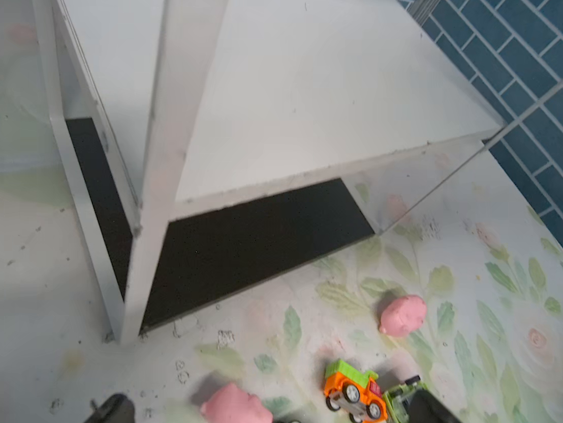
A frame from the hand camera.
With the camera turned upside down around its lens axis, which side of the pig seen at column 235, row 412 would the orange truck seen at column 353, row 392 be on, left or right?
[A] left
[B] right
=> A
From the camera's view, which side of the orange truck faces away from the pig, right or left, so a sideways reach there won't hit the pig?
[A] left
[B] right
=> B
